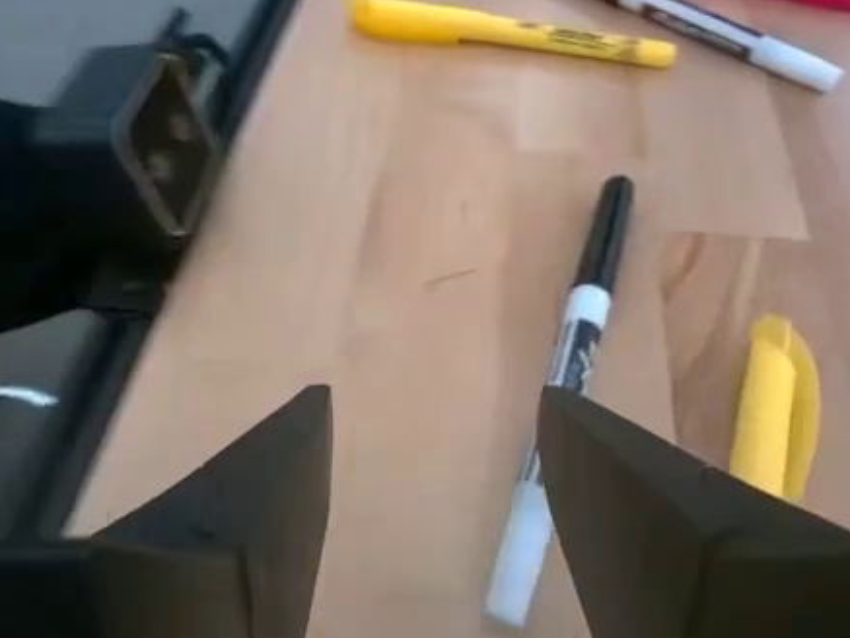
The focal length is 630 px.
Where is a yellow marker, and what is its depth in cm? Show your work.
Position in the image: (401, 20)
Edge pixels: (353, 13), (673, 59)
Apparent span = sqrt((673 - 353)^2 + (59 - 13)^2) = 323 px
Actual span: about 12.8 cm
Distance = focal length * actual span / apparent span = 630 * 12.8 / 323 = 25.0 cm
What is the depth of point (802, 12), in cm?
25.6
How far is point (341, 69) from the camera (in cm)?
25.7
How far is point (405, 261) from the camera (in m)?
0.198
